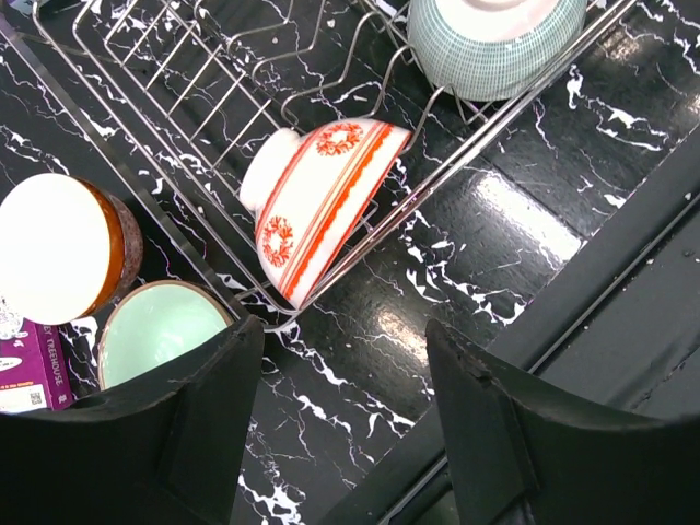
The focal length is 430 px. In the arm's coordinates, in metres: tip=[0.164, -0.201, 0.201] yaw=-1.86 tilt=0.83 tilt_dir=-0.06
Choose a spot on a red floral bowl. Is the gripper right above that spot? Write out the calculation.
Red floral bowl: pixel (317, 202)
Spot straight below the gripper: (407, 276)
Offset right in the image: about -0.023 m
Offset up in the image: about 0.044 m
Image right, in the arm's axes = (cos(yaw), sin(yaw)) = (cos(-1.86), sin(-1.86)) = (-0.285, -0.958)
Image up, in the arm's axes = (-sin(yaw), cos(yaw)) = (0.958, -0.285)
Move = offset right * image right + offset up * image up = -0.023 * (-0.285, -0.958) + 0.044 * (0.958, -0.285) = (0.049, 0.009) m
Target = tip + move = (0.164, -0.201) + (0.049, 0.009) = (0.213, -0.192) m
Length of the move = sqrt(0.049^2 + 0.009^2) = 0.050 m
Lined up (within 0.02 m)? 0.050 >= 0.02, so no
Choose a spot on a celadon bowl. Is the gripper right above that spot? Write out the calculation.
Celadon bowl: pixel (165, 334)
Spot straight below the gripper: (407, 276)
Offset right in the image: about -0.185 m
Offset up in the image: about -0.048 m
Image right, in the arm's axes = (cos(yaw), sin(yaw)) = (cos(-1.86), sin(-1.86)) = (-0.285, -0.958)
Image up, in the arm's axes = (-sin(yaw), cos(yaw)) = (0.958, -0.285)
Move = offset right * image right + offset up * image up = -0.185 * (-0.285, -0.958) + (-0.048) * (0.958, -0.285) = (0.007, 0.191) m
Target = tip + move = (0.164, -0.201) + (0.007, 0.191) = (0.171, -0.010) m
Length of the move = sqrt(0.007^2 + 0.191^2) = 0.191 m
Lined up (within 0.02 m)? 0.191 >= 0.02, so no
